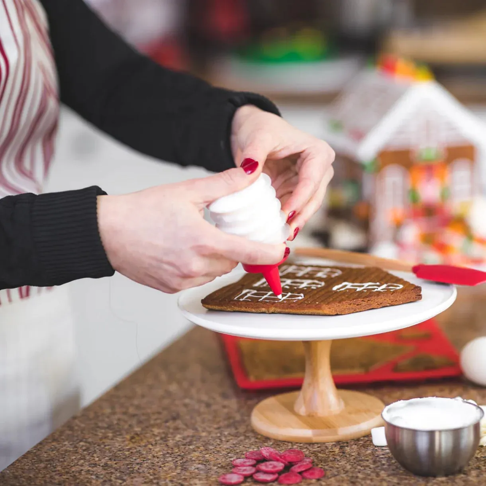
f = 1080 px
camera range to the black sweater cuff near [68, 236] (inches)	35.6
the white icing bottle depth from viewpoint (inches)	36.9
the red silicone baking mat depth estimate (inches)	46.5
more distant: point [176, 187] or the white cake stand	white cake stand
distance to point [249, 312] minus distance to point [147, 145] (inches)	-8.3
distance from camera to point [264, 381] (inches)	44.8
